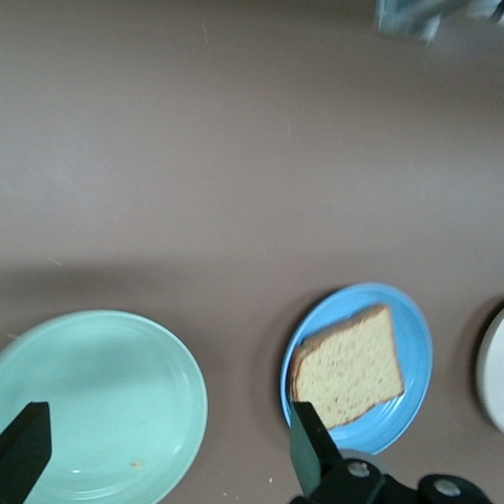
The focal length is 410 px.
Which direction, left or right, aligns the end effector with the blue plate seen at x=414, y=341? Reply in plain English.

I'm going with right.

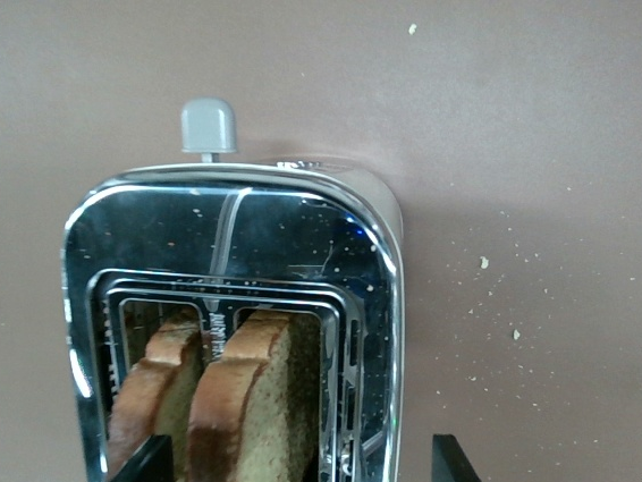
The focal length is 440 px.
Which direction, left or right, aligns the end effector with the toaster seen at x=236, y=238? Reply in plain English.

I'm going with left.

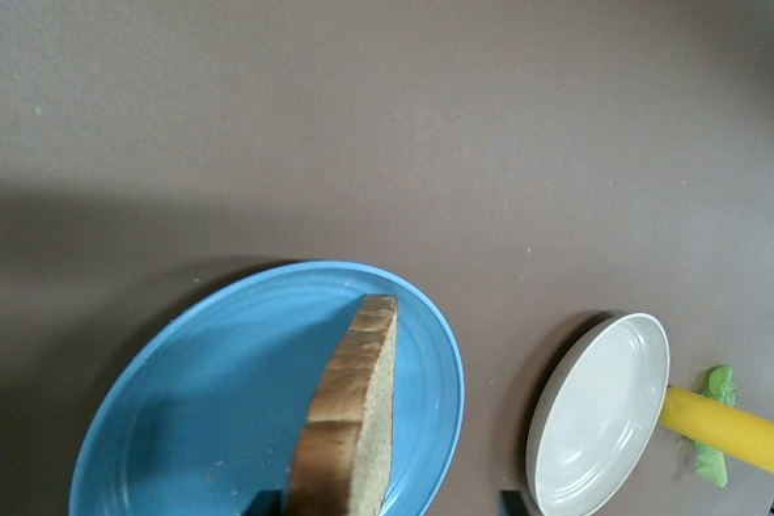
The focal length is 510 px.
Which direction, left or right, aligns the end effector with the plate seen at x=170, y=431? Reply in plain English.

I'm going with left.

